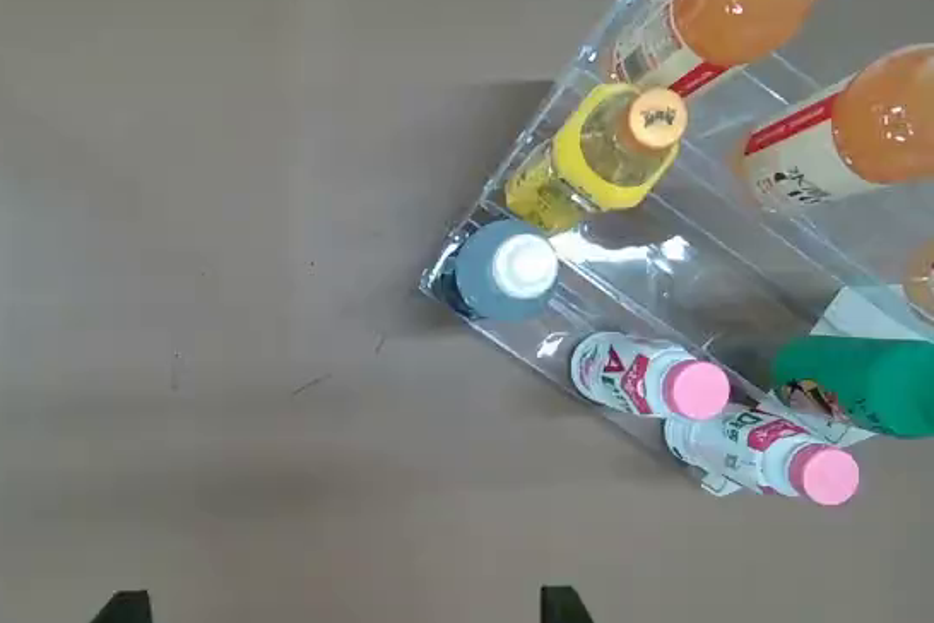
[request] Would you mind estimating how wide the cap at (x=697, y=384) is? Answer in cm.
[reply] The width of the cap at (x=697, y=384) is 4 centimetres.
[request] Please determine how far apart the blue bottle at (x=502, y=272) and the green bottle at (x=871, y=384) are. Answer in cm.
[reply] The blue bottle at (x=502, y=272) and the green bottle at (x=871, y=384) sit about 26 centimetres from each other.
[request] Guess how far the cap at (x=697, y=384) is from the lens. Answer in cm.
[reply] The cap at (x=697, y=384) is at a depth of 43 centimetres.
